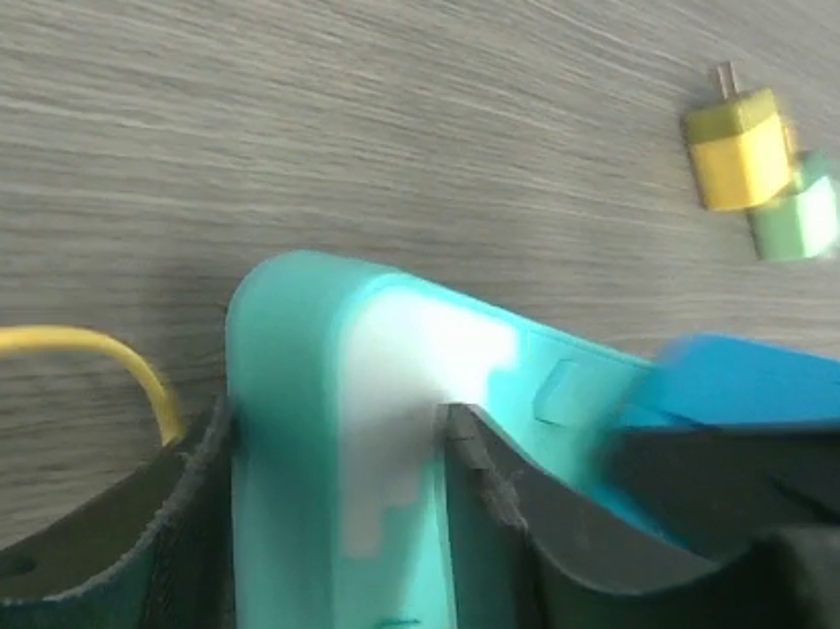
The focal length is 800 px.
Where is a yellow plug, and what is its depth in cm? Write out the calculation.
Location: (737, 138)
Edges: (718, 65), (756, 204)
Apparent span = √((756 - 718)² + (204 - 65)²) = 144 px
Real span ≈ 6.1 cm
Depth = focal length × real span / apparent span = 800 × 6.1 / 144 = 33.9 cm
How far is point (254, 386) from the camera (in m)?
0.140
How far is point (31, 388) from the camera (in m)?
0.155
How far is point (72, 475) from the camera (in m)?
0.159
